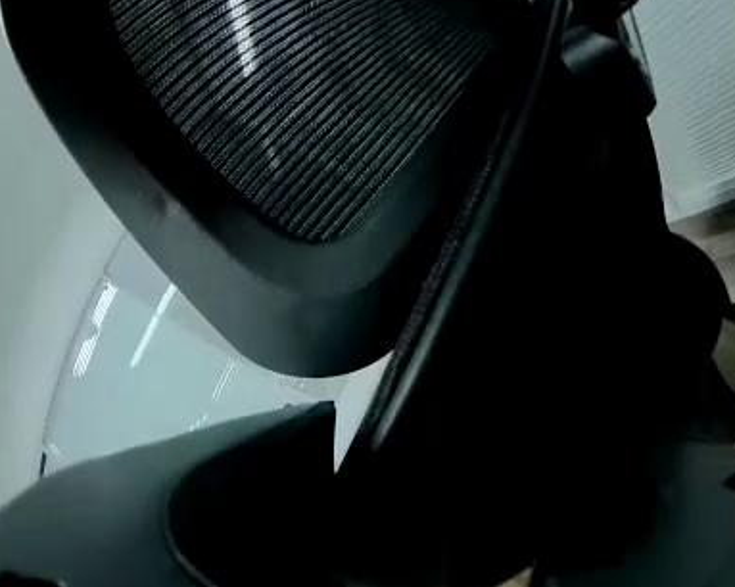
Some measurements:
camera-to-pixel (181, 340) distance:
1.59 metres
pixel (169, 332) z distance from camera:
1.58 metres
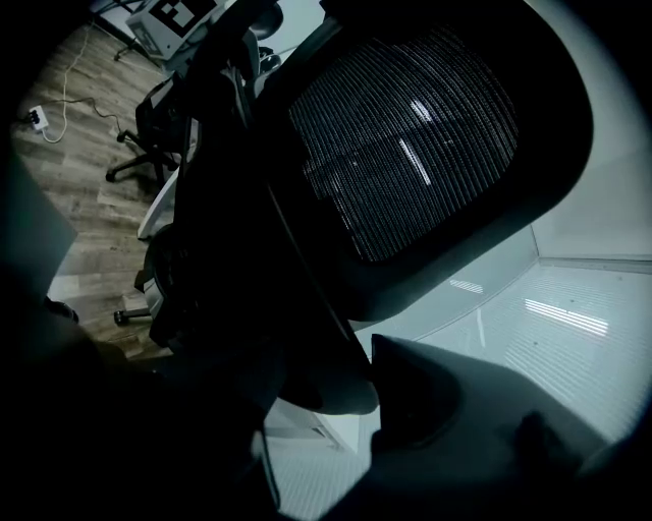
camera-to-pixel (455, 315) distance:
0.77 metres
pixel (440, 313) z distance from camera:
0.81 metres
